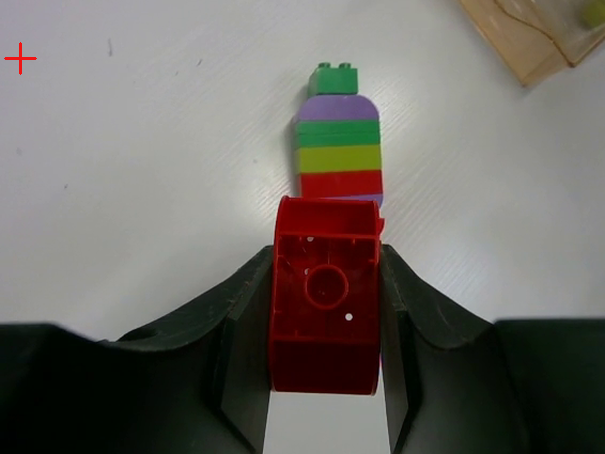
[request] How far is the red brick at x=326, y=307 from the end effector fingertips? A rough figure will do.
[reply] 0.03m
